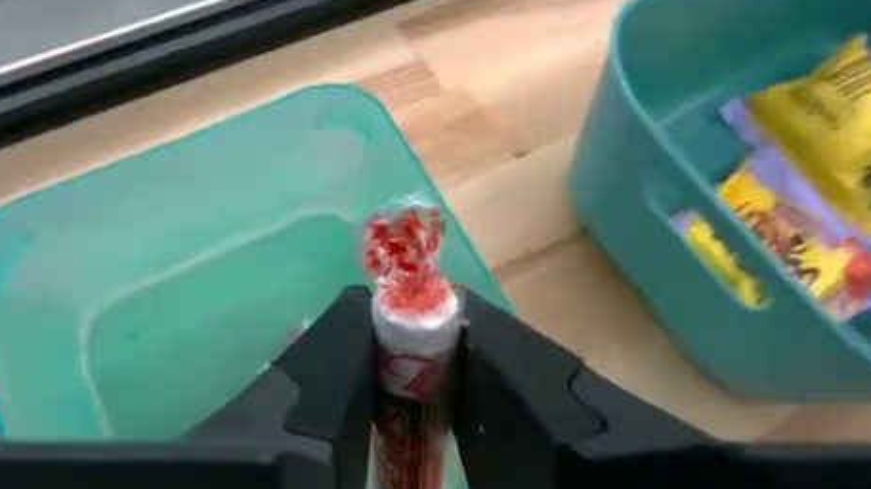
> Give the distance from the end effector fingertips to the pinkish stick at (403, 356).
26 mm
